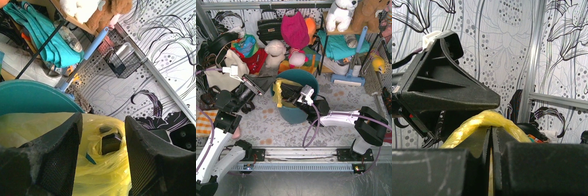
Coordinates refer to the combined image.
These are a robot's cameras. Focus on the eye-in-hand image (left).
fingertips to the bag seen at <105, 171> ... 5 cm
